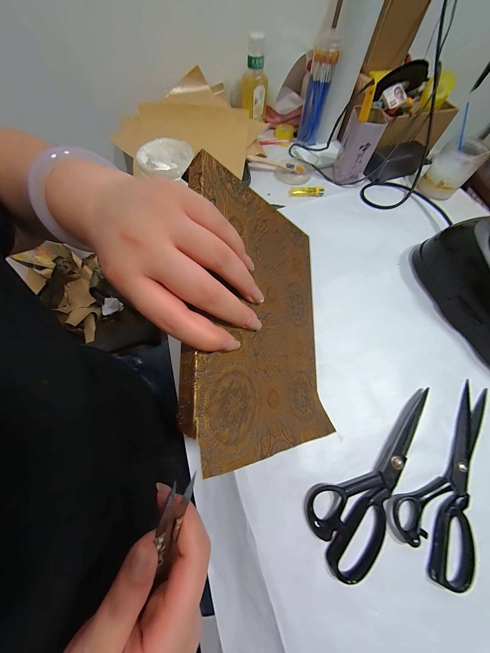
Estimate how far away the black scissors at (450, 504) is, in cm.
26.6
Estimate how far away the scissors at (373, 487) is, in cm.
26.1
